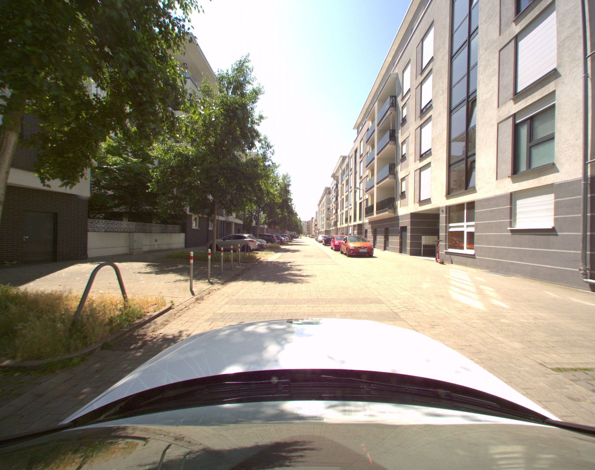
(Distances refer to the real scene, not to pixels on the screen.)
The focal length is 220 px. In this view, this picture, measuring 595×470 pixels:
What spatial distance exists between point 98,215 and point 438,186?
20.1m

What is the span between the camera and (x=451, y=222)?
39.5 ft

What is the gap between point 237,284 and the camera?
6.91 metres

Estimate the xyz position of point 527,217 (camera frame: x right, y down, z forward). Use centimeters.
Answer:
(776, -55, 767)

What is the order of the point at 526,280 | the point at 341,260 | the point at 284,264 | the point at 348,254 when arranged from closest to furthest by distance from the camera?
the point at 526,280 → the point at 284,264 → the point at 341,260 → the point at 348,254

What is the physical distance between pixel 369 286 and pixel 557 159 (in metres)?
6.85

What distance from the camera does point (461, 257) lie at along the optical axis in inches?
422

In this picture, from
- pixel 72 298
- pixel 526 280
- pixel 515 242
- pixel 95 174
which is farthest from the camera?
pixel 515 242

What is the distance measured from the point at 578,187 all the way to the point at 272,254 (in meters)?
16.2

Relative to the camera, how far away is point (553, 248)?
267 inches

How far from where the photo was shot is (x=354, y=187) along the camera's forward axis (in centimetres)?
3440

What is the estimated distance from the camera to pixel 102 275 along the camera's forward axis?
729cm

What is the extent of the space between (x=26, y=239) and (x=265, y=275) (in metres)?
9.73

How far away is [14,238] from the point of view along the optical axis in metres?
8.56

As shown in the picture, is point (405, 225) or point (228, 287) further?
point (405, 225)

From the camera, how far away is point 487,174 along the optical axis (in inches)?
365

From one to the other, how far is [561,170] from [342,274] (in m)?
7.27

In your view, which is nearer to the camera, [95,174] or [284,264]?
[95,174]

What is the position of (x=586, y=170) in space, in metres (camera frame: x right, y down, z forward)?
(7.65, -1.69, 5.98)

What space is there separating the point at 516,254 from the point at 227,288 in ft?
32.6

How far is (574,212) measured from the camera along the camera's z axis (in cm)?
624

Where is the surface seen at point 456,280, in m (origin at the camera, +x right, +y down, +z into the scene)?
(5.05, 1.50, 7.28)

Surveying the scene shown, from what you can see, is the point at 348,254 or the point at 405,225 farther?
the point at 405,225
